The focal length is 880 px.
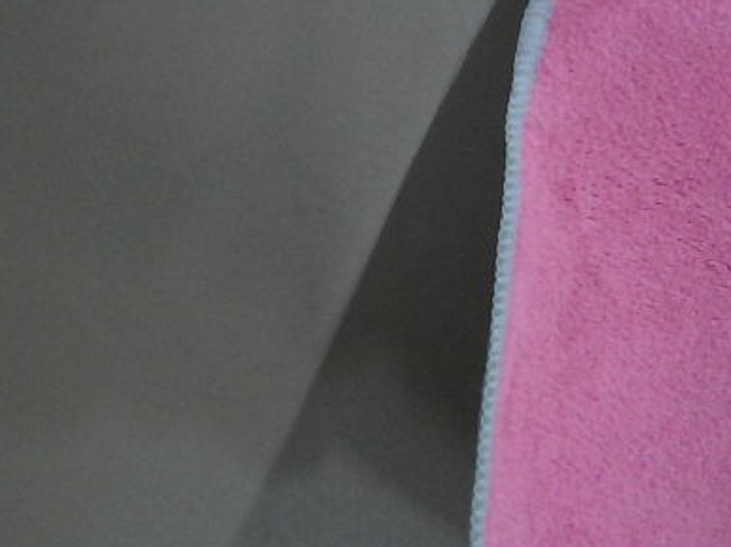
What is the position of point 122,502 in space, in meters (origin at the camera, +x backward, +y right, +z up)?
(-0.206, -0.055, -0.052)

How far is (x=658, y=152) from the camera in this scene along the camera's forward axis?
233mm

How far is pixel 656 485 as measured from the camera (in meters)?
0.236

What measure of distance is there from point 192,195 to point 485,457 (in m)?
0.097

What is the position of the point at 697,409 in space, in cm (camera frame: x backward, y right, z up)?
(-23.9, 9.1, -3.7)

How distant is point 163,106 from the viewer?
0.663 feet

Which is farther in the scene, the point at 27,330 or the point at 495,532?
the point at 495,532

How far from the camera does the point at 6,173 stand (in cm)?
19.4

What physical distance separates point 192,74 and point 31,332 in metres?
0.068

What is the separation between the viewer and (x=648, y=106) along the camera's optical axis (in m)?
0.233

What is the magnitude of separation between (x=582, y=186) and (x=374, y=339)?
0.224 feet

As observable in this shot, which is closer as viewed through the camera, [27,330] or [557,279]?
[27,330]

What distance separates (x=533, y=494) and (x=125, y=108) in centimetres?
13.7

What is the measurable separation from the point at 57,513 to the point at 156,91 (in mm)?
97

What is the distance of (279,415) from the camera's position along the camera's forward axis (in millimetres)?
214

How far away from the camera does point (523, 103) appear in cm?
22.2

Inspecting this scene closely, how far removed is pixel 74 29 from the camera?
0.643ft

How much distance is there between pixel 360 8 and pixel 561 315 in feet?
0.305

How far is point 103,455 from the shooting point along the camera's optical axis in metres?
0.204

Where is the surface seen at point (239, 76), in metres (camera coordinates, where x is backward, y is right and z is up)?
(-0.206, -0.030, 0.046)
